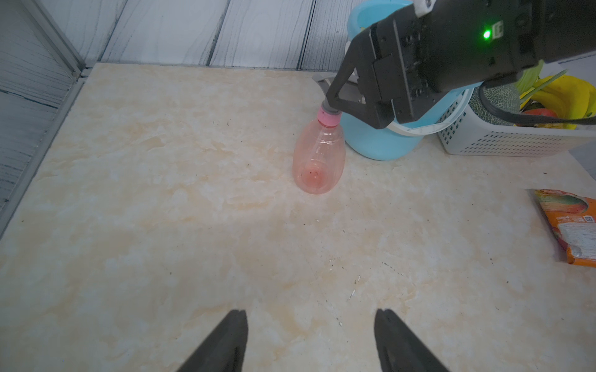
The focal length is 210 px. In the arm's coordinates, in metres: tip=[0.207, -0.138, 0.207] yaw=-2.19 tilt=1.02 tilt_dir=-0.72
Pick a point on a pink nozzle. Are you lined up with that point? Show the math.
Pink nozzle: at (327, 119)
Spot straight below the gripper: (280, 325)
Gap right in the picture ≈ 0.036 m
Gap up in the picture ≈ 0.195 m
Picture right, in the arm's axes = (cos(yaw), sin(yaw)) = (cos(-2.19), sin(-2.19)) = (-0.580, -0.814)
Picture up, in the arm's axes = (-sin(yaw), cos(yaw)) = (0.814, -0.580)
Move = gap right × picture right + gap up × picture up = 0.036 × (-0.580, -0.814) + 0.195 × (0.814, -0.580) = (0.138, -0.142) m
New position = tip + move = (0.207, -0.138) + (0.138, -0.142) = (0.345, -0.280) m
Distance to move = √(0.138² + (-0.142)²) = 0.198 m
Lined up (within 0.02 m)? 0.198 ≥ 0.02, so no
